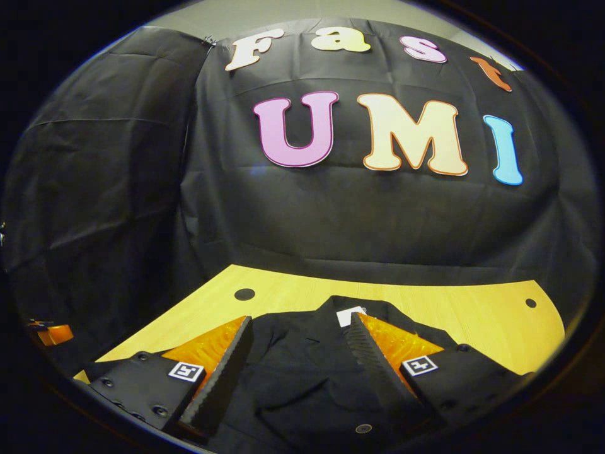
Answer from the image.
Please report the distance between the lens and point x=428, y=325. Report lengths in inches. Just the number.
=> 12.9
point x=411, y=236 or point x=457, y=321 nearer to camera
=> point x=457, y=321
Range to point x=445, y=340? Report lengths in inches. Just the number.
=> 10.2
Along the viewing direction, how far away is point x=358, y=244? Report lengths in inches. Just the number.
=> 27.2
